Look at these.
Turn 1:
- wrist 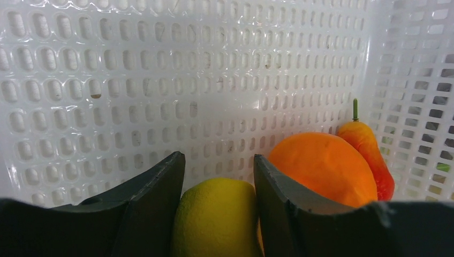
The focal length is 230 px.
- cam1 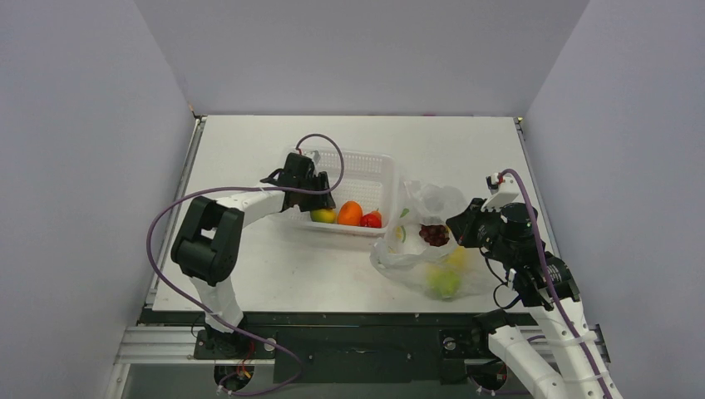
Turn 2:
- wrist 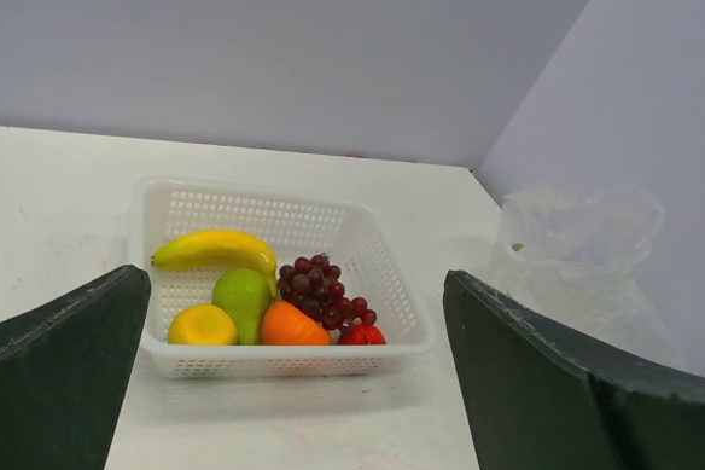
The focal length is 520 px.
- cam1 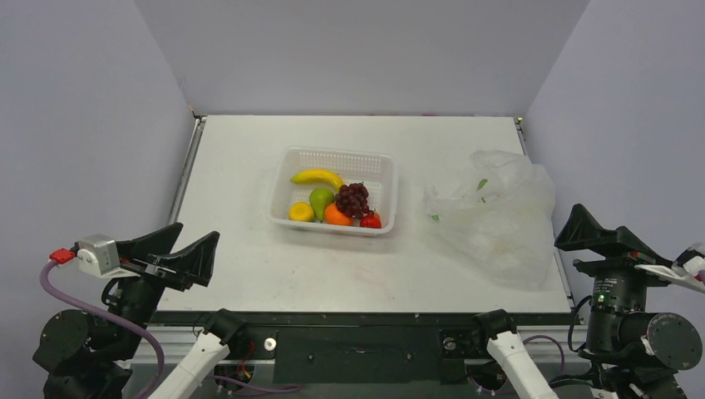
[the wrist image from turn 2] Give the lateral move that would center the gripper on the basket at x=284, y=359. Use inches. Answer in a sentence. The lateral shift required before the jaws line up with the basket at x=284, y=359 is 1.0 inches to the left.
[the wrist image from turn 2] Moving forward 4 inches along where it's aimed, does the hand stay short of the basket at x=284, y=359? Yes
